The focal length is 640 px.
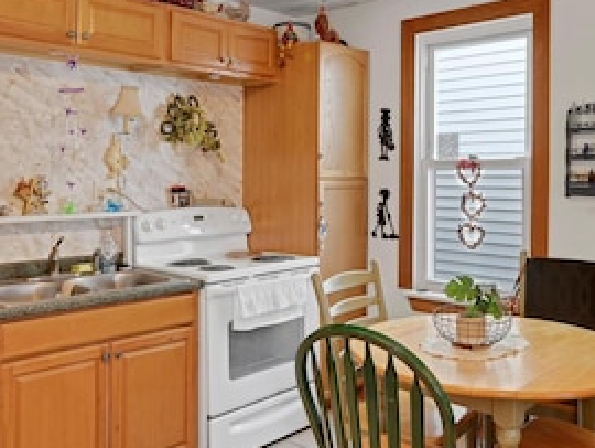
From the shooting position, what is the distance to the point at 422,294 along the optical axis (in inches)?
156

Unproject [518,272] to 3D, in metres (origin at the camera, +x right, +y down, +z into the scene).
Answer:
(1.21, 0.25, 3.51)

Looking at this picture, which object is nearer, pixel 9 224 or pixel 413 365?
pixel 413 365

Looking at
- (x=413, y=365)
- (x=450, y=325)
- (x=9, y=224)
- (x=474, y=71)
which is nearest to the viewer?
(x=413, y=365)

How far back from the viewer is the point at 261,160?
13.7 ft

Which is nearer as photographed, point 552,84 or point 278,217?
point 552,84

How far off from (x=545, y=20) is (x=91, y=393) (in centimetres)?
286

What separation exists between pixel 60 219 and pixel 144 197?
0.59 meters

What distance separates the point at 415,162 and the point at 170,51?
5.33 ft

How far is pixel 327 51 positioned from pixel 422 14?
629 millimetres

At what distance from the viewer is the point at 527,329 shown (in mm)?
2737

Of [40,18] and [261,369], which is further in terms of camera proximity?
[261,369]

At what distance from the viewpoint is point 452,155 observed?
3.88 meters

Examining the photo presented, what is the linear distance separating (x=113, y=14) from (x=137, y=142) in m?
0.80

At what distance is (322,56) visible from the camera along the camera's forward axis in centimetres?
384

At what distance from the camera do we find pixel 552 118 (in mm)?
3325

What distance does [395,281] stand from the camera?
4101 millimetres

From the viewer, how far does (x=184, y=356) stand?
10.5ft

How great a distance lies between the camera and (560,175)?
10.9 ft

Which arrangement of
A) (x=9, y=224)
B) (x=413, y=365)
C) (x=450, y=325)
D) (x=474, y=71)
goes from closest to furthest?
(x=413, y=365)
(x=450, y=325)
(x=9, y=224)
(x=474, y=71)

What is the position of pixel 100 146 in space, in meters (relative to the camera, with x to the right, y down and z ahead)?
(-1.07, -0.44, 3.52)

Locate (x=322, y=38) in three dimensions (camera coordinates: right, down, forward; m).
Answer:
(0.17, -1.19, 4.01)

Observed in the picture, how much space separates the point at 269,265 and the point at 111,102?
1.26 metres
